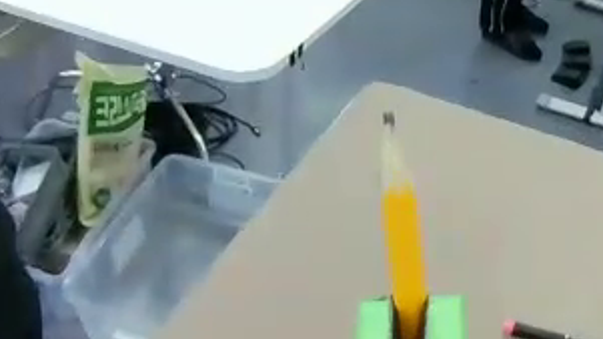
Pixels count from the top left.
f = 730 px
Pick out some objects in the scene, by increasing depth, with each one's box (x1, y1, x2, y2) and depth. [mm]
- clear plastic bin: [26, 138, 156, 319], 1449 mm
- green and white bag: [76, 52, 148, 227], 1620 mm
- black slipper: [483, 30, 543, 62], 2892 mm
- black slipper: [513, 6, 549, 36], 2969 mm

